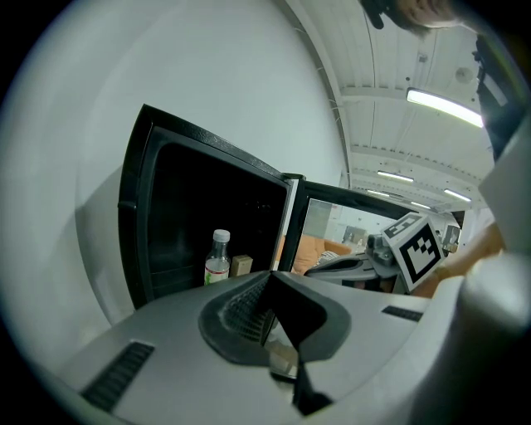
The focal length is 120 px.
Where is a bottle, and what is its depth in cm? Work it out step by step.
Pixel: (218, 259)
Opposite edges: (207, 256), (229, 258)
Span in the image = sqrt((229 - 207)^2 + (258 - 256)^2) = 22 px
Actual span: about 5.5 cm
Distance = focal length * actual span / span in the image = 120 * 5.5 / 22 = 30.0 cm
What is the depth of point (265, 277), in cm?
9.1
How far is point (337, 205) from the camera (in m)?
0.333
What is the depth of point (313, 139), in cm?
127.0
